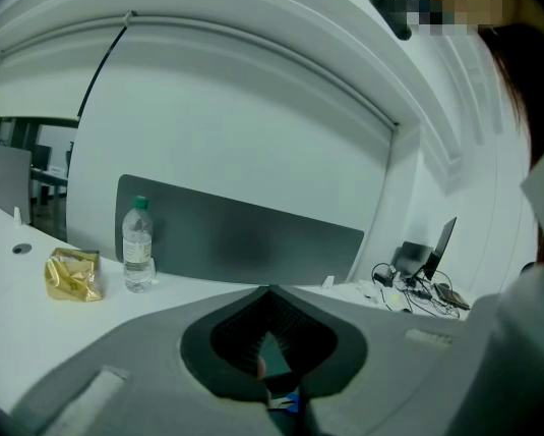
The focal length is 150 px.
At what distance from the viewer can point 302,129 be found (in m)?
0.669

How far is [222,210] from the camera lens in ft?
1.231

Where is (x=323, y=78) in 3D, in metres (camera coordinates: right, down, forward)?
(0.287, -0.762, 0.636)

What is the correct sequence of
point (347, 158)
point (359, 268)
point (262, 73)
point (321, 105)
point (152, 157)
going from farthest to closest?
point (359, 268), point (347, 158), point (321, 105), point (262, 73), point (152, 157)

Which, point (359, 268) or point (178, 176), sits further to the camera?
point (359, 268)

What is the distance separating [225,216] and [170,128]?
477mm

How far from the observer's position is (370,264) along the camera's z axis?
3.004ft

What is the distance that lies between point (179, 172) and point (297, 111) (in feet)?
1.990

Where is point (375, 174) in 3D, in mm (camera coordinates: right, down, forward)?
(690, -283, 882)

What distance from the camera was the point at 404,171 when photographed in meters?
0.796

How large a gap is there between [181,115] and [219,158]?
0.808 ft

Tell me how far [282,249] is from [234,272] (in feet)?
0.522

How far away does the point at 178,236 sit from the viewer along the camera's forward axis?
0.359 meters

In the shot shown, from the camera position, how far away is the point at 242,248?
0.420 meters

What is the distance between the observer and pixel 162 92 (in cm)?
44.4

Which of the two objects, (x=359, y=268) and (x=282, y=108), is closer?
(x=282, y=108)

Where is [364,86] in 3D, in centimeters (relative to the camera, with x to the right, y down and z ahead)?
(54.6, -76.8, 63.9)

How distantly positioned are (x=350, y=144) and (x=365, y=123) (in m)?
0.215

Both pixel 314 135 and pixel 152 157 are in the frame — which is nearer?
pixel 152 157

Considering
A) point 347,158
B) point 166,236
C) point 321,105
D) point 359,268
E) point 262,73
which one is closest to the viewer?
point 166,236

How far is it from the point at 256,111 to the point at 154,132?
44.7 centimetres

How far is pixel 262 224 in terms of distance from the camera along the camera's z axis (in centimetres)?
41.9

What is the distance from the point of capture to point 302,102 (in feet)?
2.089
